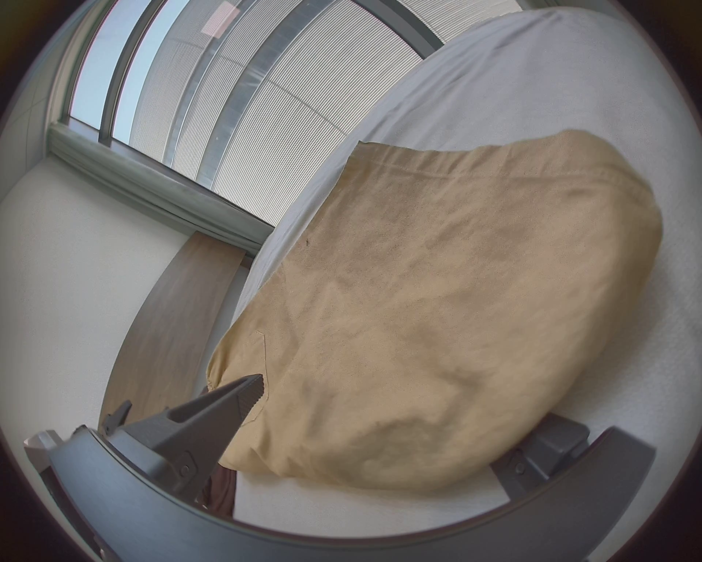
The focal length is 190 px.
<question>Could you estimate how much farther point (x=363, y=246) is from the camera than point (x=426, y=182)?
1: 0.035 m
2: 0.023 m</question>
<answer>1</answer>
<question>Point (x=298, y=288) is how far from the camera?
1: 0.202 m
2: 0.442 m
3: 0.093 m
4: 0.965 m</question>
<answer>1</answer>
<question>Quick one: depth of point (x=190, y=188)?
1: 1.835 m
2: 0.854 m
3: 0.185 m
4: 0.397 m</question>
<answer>2</answer>
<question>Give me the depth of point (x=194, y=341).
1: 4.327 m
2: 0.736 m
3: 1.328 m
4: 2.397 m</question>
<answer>2</answer>
